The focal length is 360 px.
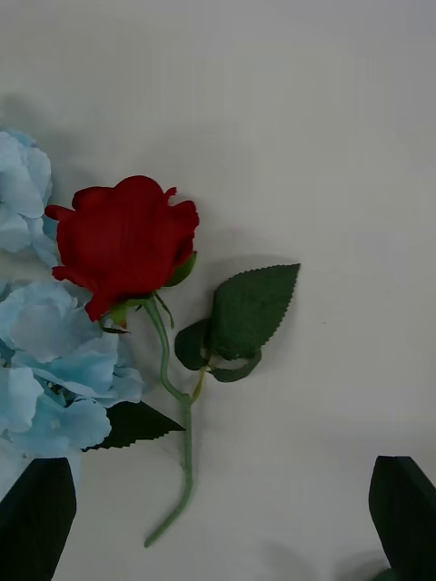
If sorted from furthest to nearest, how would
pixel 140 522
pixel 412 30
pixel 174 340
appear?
pixel 140 522 → pixel 174 340 → pixel 412 30

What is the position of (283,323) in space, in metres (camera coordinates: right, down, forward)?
(0.045, 0.020, 0.229)

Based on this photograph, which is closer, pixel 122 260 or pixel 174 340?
pixel 122 260

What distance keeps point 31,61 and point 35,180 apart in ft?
0.31

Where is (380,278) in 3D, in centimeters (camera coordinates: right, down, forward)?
(9.7, -0.8, 20.7)

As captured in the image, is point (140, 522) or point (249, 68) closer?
point (249, 68)

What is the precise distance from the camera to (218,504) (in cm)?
27.8

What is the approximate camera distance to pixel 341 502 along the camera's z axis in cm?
25.0

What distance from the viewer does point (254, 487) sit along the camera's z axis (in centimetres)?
26.5

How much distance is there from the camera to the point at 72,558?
13.38 inches

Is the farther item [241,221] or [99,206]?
[241,221]

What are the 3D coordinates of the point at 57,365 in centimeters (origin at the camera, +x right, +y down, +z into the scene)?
(-8.4, 4.0, 19.2)

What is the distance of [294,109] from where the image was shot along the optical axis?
0.20m

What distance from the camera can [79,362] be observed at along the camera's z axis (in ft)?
0.64

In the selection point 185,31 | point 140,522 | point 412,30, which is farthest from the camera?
point 140,522

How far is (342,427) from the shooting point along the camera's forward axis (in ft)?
0.77

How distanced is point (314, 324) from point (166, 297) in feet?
0.33

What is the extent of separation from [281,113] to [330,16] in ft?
0.16

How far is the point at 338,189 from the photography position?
0.20m

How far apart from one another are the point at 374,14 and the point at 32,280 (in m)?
0.27

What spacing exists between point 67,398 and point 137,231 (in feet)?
0.33

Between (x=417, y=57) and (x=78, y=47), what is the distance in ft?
0.63

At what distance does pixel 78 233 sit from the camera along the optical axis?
17.8 centimetres
